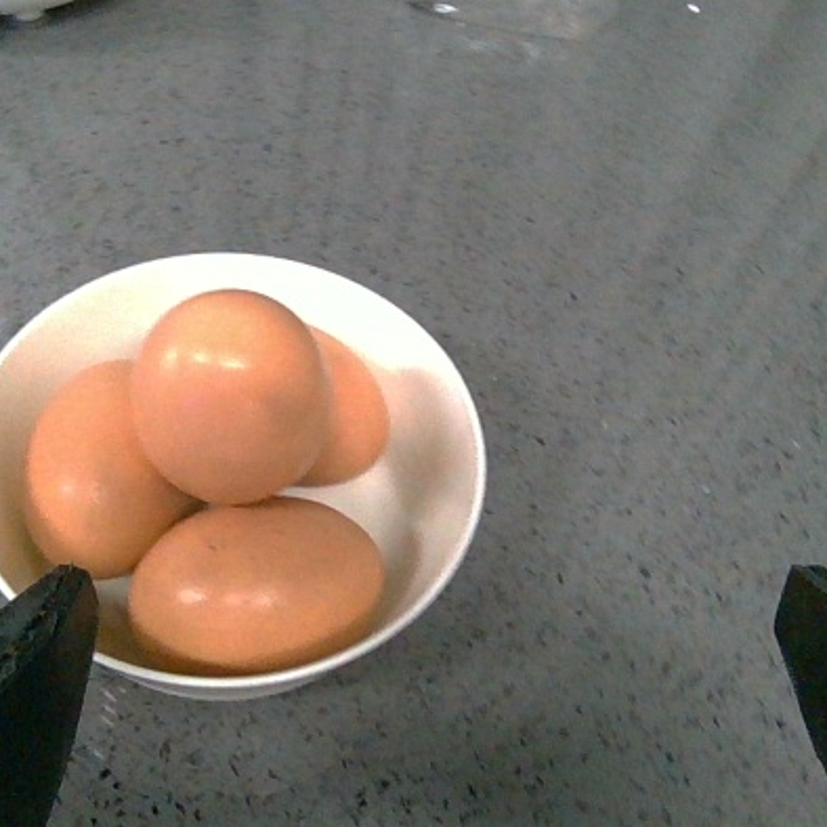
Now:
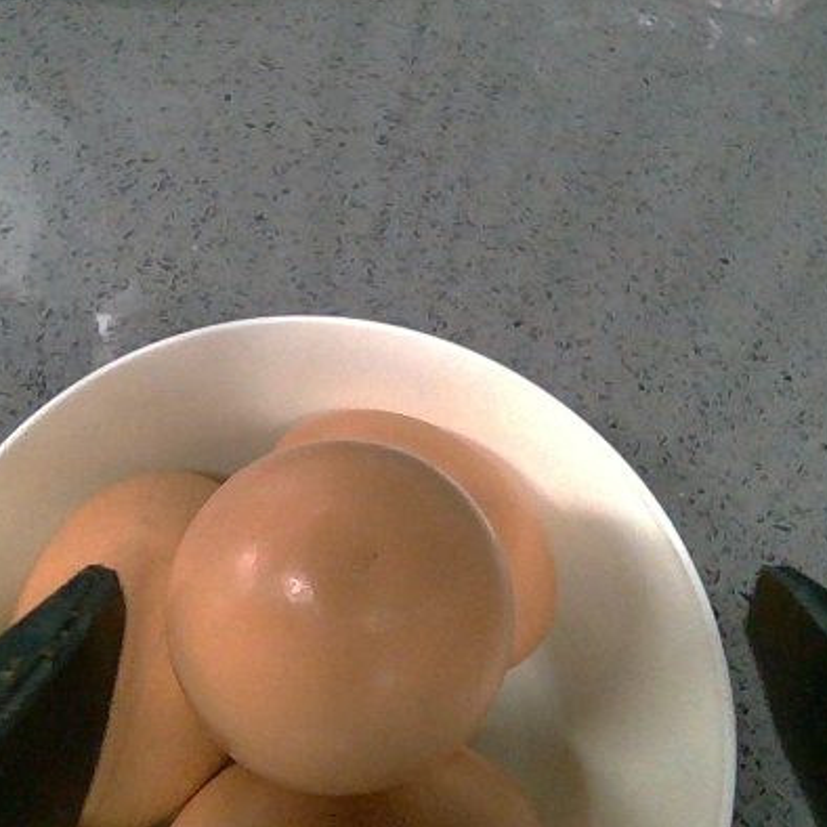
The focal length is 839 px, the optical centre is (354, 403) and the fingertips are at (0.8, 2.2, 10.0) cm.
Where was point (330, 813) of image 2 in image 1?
[237, 523]
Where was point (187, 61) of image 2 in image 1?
[111, 96]
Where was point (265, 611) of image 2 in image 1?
[184, 383]
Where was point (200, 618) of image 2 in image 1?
[147, 397]
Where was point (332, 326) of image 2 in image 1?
[228, 258]
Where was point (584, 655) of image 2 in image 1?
[411, 465]
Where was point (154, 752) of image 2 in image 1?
[126, 507]
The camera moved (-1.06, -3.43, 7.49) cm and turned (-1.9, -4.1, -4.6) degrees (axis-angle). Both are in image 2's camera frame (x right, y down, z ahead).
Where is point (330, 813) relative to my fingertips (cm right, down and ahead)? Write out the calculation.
Same point in image 1: (237, 523)
Lens distortion: small
Without the rotation = (237, 523) rotated by (1.9, 4.1, 4.6) degrees = (290, 487)
Shift in y = 487 - 813 = -326 px
Pixels from centre = 487 - 403 = 84 px
Depth = (focal length · move down - pixels from centre · move ahead) / shift = (839 · (-3.43) - 84 · 7.49) / (-326) = (-2877.77 - 629.16) / (-326) = -3506.93 / (-326) = 10.8 cm
Right of the camera = (x - centre x) · depth / focal length = (330 - 354) · 10.8 / 839 = -0.3 cm
Down from the camera = (y - centre y) · depth / focal length = (813 - 403) · 10.8 / 839 = 5.3 cm
From the fingertips = (right, down, depth) - fingertips = (-0.3, 5.3, 10.8) - (0.8, 2.2, 10.0) = (-1.1, 3.1, 0.8) cm
Between the fingers? no
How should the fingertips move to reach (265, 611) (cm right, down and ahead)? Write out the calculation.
Same point in image 1: (184, 383)
Lens distortion: small
Without the rotation = (184, 383) rotated by (1.9, 4.1, 4.6) degrees = (249, 344)
Shift in y = 344 - 611 = -267 px
Pixels from centre = 344 - 403 = -59 px
Depth = (focal length · move down - pixels from centre · move ahead) / shift = (839 · (-3.43) - (-59) · 7.49) / (-267) = (-2877.77 - (-441.91)) / (-267) = -2435.86 / (-267) = 9.1 cm
Right of the camera = (x - centre x) · depth / focal length = (265 - 354) · 9.1 / 839 = -1.0 cm
Down from the camera = (y - centre y) · depth / focal length = (611 - 403) · 9.1 / 839 = 2.3 cm
From the fingertips = (right, down, depth) - fingertips = (-1.0, 2.3, 9.1) - (0.8, 2.2, 10.0) = (-1.8, 0.1, -0.9) cm
Between the fingers? yes
